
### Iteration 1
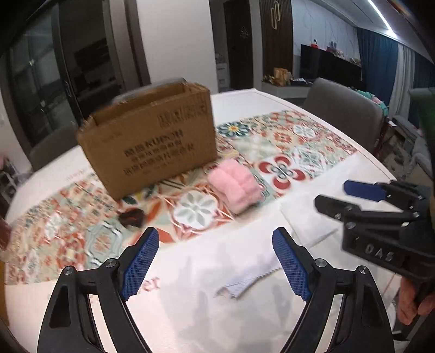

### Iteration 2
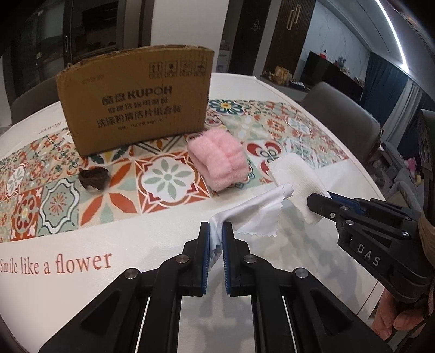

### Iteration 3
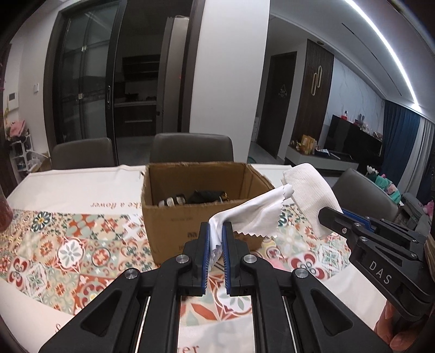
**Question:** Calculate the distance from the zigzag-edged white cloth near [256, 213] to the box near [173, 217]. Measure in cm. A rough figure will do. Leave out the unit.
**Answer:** 15

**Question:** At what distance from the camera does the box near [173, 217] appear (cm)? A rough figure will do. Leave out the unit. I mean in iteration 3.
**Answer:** 24

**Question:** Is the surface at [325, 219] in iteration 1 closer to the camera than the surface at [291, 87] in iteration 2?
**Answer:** yes

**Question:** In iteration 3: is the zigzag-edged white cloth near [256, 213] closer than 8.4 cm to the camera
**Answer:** no

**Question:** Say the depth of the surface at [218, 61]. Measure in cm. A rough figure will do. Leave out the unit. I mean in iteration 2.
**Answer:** 285

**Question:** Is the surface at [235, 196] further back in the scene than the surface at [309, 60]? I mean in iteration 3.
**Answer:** no

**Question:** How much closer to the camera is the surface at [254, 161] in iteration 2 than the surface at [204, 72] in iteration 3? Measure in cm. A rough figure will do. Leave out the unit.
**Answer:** 88

